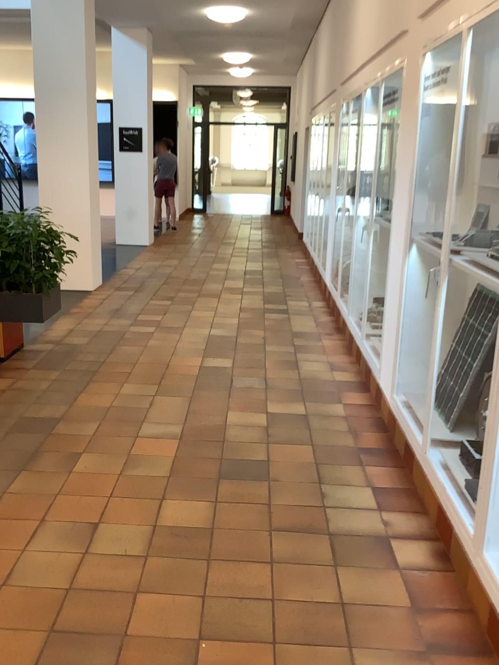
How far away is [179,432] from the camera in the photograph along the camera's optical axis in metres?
4.16

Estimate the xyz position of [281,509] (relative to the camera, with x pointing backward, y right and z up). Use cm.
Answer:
(-333, 15, -81)

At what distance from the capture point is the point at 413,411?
388 centimetres

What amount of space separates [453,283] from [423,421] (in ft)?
2.46

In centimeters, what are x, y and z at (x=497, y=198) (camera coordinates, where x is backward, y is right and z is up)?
(-364, 122, 66)

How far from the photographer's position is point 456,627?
8.35 ft

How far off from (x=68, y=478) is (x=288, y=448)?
121cm

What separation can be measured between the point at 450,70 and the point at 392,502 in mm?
2348

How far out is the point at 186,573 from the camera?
2.78 meters

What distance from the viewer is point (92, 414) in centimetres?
434

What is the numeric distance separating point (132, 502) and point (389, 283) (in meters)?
2.24

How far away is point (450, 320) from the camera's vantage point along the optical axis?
3335 mm

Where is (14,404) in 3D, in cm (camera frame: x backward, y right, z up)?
(-444, -146, -45)

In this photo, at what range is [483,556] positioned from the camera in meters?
2.67

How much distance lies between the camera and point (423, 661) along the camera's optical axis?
2.36 m

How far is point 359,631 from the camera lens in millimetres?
2490

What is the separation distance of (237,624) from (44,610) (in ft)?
2.22
